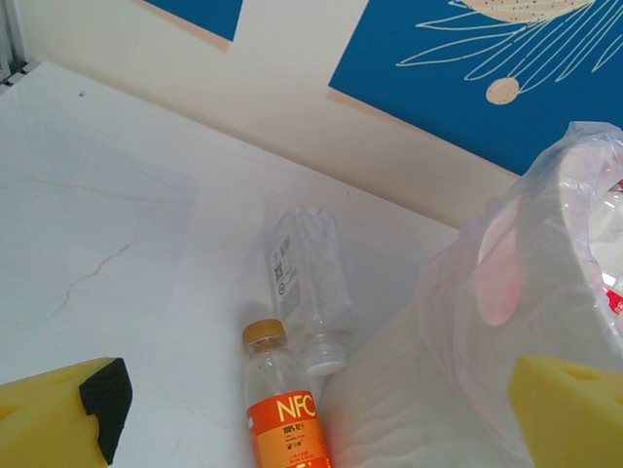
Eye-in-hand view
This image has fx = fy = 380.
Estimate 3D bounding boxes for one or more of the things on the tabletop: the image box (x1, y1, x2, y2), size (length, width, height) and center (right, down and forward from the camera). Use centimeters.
- clear plastic bottle: [269, 208, 356, 376]; [15.9, 5.1, 8.2]; [-0.4, 6.2, 39.2] cm

